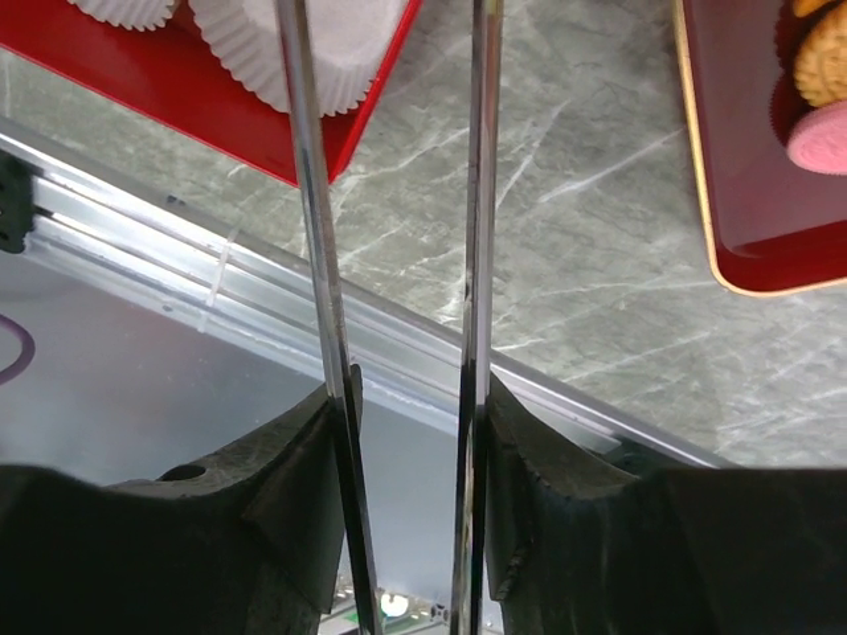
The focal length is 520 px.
Starting at the gripper's fingertips, how far do you go along each camera axis (x right, y down, z forward) to get to the pink cookie? Answer in cm as x, y, z.
[14.7, -8.3, 4.0]
